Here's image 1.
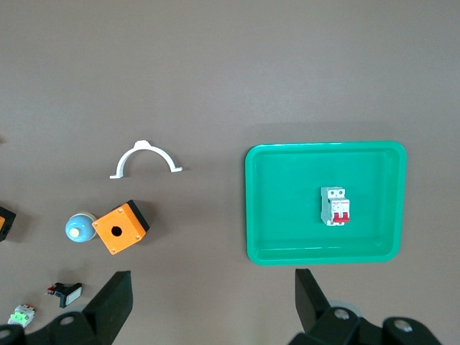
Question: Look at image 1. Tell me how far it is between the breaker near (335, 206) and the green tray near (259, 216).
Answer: about 16.1 centimetres

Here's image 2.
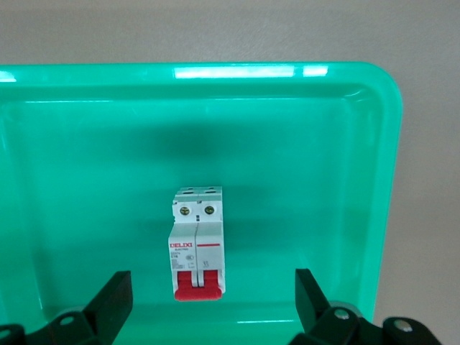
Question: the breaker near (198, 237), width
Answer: about 3.6 centimetres

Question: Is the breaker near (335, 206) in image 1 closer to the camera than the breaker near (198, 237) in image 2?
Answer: no

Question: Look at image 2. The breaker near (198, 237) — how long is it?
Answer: about 8.5 centimetres

